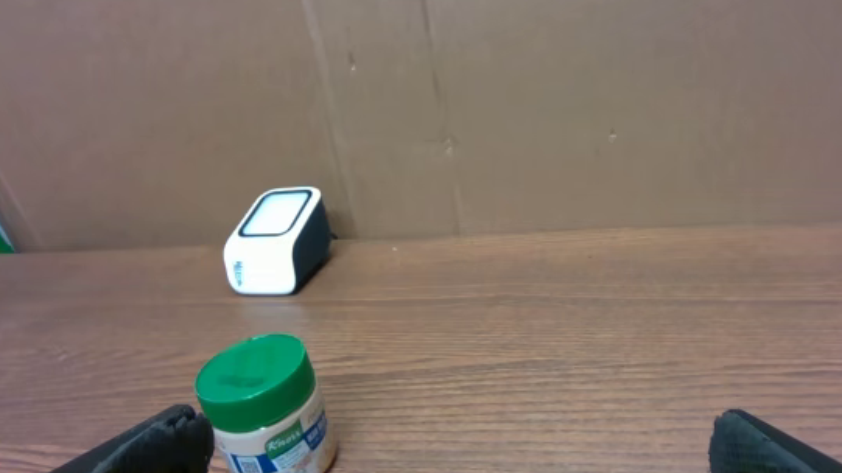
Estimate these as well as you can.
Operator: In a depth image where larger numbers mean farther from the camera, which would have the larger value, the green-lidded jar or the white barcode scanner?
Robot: the white barcode scanner
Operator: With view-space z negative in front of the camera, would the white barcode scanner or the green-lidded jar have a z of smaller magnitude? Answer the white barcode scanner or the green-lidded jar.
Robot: the green-lidded jar
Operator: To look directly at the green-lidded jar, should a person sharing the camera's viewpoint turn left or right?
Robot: left
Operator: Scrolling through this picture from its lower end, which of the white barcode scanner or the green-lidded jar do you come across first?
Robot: the green-lidded jar
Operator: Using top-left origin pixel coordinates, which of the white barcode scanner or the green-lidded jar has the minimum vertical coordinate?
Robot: the white barcode scanner
